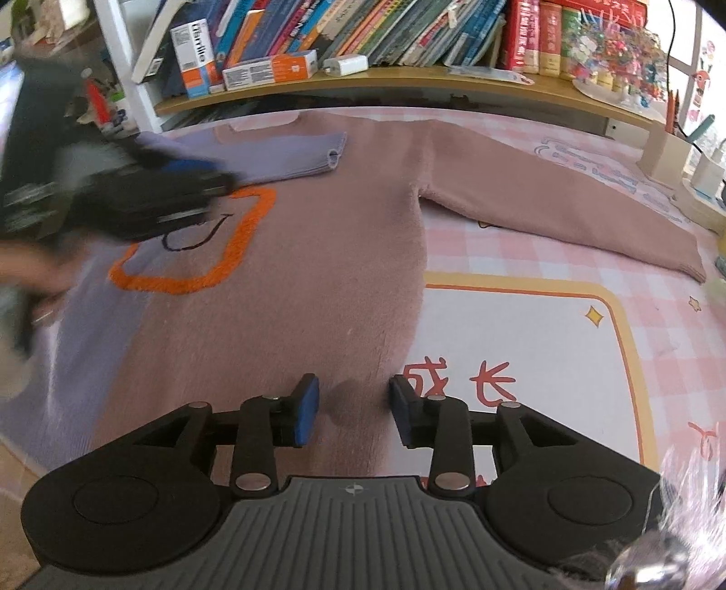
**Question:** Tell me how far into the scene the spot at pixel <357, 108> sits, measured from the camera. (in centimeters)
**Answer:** Along the camera's viewing axis, the spot at pixel <357, 108> is 40.7 cm out.

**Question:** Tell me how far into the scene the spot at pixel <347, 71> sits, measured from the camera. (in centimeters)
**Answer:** Along the camera's viewing axis, the spot at pixel <347, 71> is 40.3 cm out.

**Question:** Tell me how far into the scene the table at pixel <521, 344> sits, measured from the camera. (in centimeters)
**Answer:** Along the camera's viewing axis, the table at pixel <521, 344> is 17.4 cm out.

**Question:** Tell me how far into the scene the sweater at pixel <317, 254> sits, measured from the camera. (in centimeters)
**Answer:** Along the camera's viewing axis, the sweater at pixel <317, 254> is 21.5 cm out.

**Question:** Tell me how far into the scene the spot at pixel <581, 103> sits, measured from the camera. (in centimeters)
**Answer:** Along the camera's viewing axis, the spot at pixel <581, 103> is 33.8 cm out.

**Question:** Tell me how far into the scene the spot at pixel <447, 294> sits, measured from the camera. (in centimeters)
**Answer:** Along the camera's viewing axis, the spot at pixel <447, 294> is 20.1 cm out.

